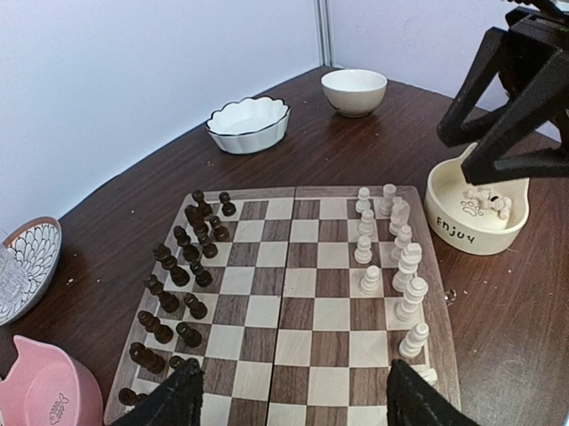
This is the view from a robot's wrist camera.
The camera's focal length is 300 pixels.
Left/right offset of the pink cat-ear bowl at <56, 382> with respect to the end effector? Tell me briefly.
Answer:
0.253 m left, roughly.
Please report the up or down distance, in the wrist camera image, between the gripper's pointing line and the cream bowl at <354, 92>. Answer in a sentence.
Answer:
Shift 0.093 m up to line up.
how much do we shift the wrist sideways to center the fingers on the cream bowl at <354, 92>
Tell me briefly.
Answer:
Estimate: 0.093 m right.
if the hand moves 0.03 m straight ahead, does it still fall short of the pink cat-ear bowl at <56, 382>
(yes/no)
Answer:
yes
how far forward along the approach axis is the cream bowl at <354, 92> relative to the finger tips
Tell me briefly.
Answer:
Approximately 0.429 m.
